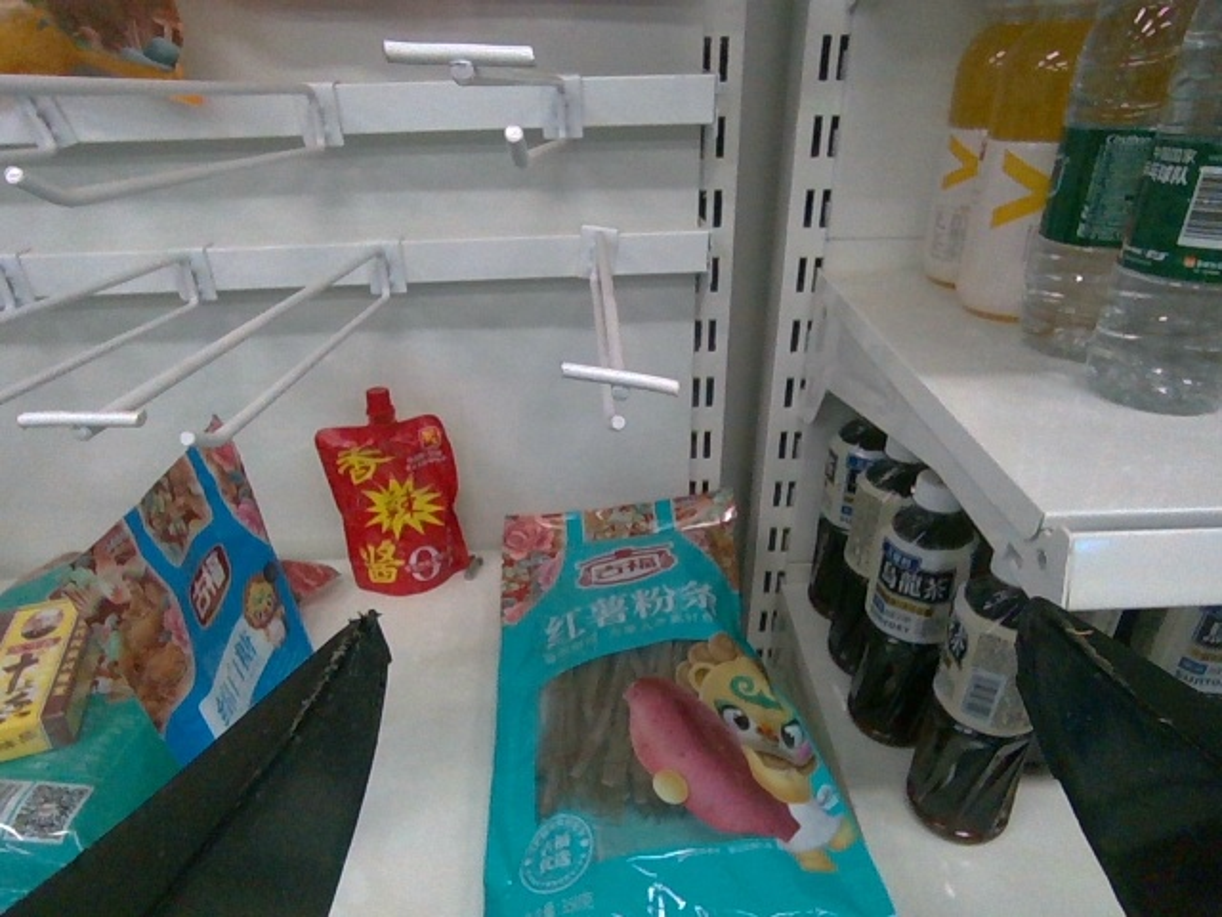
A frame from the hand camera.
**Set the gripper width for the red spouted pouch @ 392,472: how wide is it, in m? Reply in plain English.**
Just about 0.094m.

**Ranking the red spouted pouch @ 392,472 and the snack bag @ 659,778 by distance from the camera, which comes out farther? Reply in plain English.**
The red spouted pouch is more distant.

